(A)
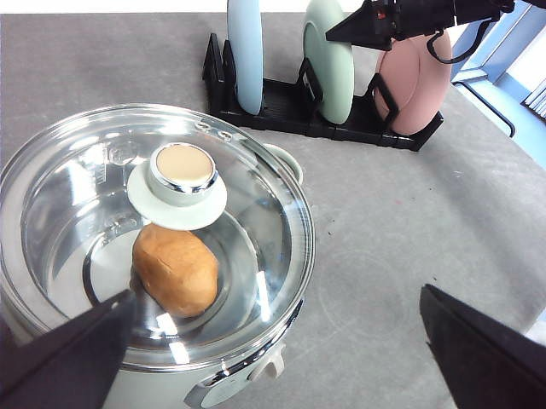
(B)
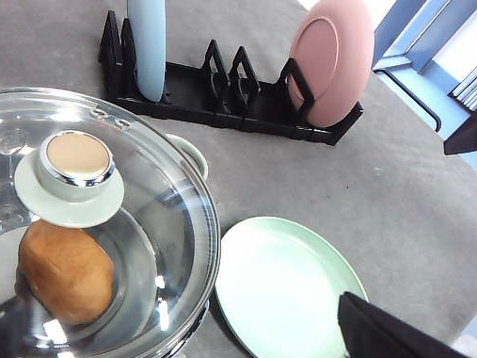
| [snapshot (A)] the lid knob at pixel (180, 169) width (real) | 6 cm |
